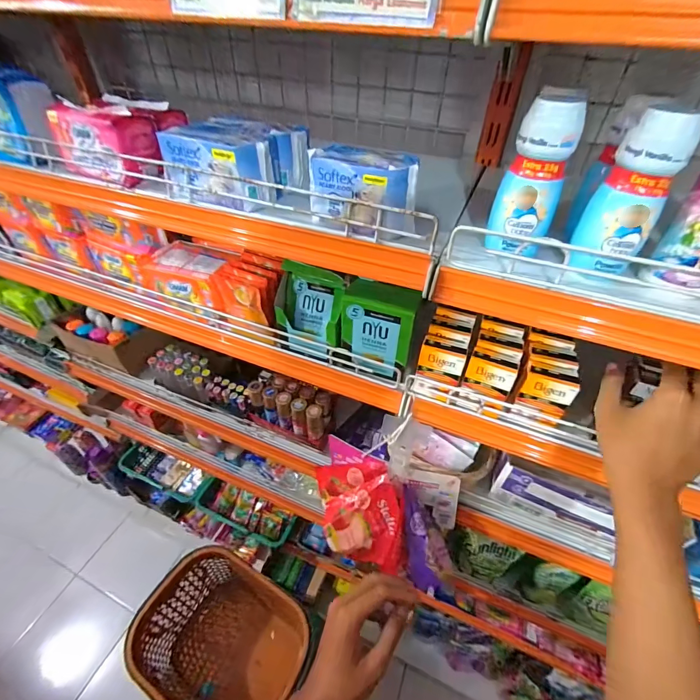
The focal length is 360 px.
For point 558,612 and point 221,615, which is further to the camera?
point 221,615

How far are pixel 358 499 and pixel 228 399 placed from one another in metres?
0.355

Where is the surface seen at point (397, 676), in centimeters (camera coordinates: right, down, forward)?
(14.9, 102.1, 113.0)

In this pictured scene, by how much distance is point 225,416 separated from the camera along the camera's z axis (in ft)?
2.633

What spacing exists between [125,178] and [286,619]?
3.183ft

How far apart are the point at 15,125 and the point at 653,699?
0.880m

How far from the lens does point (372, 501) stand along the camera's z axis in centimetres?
55.3

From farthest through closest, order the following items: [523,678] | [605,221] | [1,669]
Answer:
[1,669] > [523,678] > [605,221]

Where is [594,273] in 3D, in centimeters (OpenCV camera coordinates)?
(21.9, -6.9, 32.3)

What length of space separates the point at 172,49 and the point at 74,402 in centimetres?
107.0

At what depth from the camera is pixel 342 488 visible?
0.588m

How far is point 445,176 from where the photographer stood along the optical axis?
1.916 ft

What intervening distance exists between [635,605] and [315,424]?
49.4 cm

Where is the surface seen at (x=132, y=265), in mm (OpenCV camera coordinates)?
(-343, -133, 570)

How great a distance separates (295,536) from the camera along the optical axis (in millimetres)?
1030

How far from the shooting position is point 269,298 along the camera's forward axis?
49.7 cm

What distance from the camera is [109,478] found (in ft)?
4.493

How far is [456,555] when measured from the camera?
2.597ft

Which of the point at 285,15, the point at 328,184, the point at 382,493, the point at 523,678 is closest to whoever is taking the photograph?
the point at 285,15

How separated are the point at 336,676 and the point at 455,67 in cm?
77.5

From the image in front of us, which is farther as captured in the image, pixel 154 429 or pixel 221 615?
pixel 154 429

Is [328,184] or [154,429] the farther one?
[154,429]

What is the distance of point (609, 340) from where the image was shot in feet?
1.215
